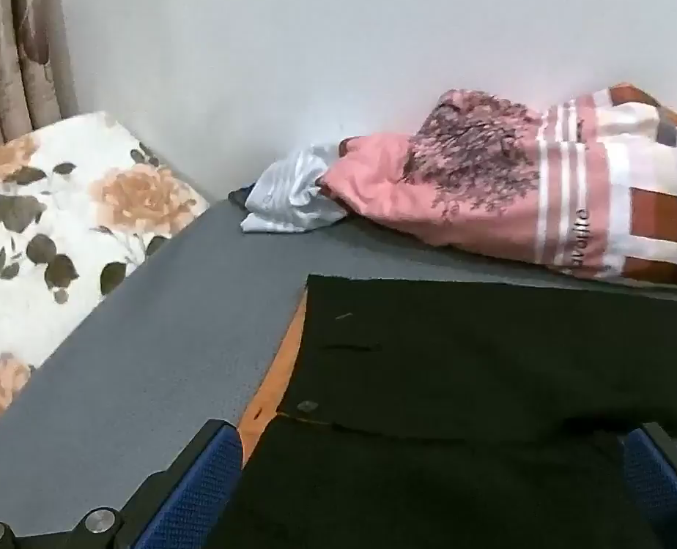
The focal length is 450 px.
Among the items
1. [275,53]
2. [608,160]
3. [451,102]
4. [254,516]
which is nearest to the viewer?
[254,516]

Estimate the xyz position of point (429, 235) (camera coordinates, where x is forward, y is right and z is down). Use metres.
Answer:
(0.506, 0.104, -0.045)

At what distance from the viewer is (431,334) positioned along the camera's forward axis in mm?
406

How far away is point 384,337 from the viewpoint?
41.3cm

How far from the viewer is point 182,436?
34.3 cm

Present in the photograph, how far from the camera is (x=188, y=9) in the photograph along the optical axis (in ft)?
2.098

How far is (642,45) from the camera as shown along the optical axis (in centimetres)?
42.7

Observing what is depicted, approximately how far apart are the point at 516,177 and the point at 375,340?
0.229 m

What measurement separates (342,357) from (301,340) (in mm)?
50

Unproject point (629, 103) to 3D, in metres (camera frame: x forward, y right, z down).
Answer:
(0.435, 0.344, -0.218)

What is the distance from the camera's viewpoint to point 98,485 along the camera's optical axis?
0.304m

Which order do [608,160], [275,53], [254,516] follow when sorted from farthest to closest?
1. [275,53]
2. [608,160]
3. [254,516]

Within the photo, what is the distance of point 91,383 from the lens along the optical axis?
0.404 metres

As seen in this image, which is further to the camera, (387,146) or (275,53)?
(275,53)

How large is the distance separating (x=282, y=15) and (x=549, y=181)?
18.29 inches

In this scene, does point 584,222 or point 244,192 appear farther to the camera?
point 244,192

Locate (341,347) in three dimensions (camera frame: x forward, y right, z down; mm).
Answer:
(410, 2, 67)

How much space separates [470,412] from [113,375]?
34.6cm

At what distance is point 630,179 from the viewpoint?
38.6 cm

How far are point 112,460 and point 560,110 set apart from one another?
629 millimetres

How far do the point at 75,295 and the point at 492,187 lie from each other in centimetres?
52.4

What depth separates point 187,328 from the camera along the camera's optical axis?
0.462 metres
